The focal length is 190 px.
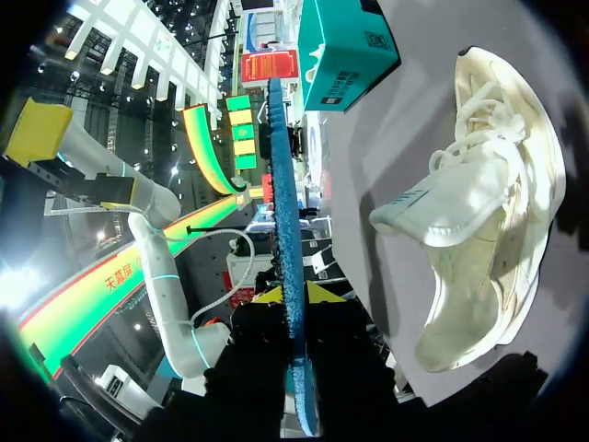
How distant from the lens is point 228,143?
749.0 cm

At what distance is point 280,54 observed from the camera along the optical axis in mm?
5753

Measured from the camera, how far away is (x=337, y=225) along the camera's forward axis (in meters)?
0.851

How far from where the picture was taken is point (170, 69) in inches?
173.15

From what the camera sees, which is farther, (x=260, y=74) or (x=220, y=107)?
(x=220, y=107)

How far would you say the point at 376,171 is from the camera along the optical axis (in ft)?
1.414

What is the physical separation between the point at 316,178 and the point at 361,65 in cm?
475.1

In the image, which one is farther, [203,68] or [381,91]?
[203,68]

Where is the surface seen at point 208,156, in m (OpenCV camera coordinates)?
(-3.567, -2.197, 6.945)

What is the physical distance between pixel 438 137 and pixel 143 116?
22.911 ft

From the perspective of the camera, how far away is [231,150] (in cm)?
756.2

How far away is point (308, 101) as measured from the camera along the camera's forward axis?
1.615ft

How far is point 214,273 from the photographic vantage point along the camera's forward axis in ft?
22.281

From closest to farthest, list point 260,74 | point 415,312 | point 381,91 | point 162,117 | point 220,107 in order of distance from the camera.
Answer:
1. point 415,312
2. point 381,91
3. point 162,117
4. point 260,74
5. point 220,107

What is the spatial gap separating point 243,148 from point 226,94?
2.908 m

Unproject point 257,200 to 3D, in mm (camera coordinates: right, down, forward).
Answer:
(-1711, -470, 7960)

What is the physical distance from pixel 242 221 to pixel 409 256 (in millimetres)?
7830

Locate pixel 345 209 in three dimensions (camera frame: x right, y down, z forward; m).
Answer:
(0.175, -0.008, 0.715)

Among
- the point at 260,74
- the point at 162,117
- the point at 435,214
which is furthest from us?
the point at 260,74

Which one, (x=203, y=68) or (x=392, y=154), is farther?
(x=203, y=68)

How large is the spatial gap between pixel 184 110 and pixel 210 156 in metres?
2.197

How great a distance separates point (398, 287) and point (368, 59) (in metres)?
0.450

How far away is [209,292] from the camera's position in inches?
262.58
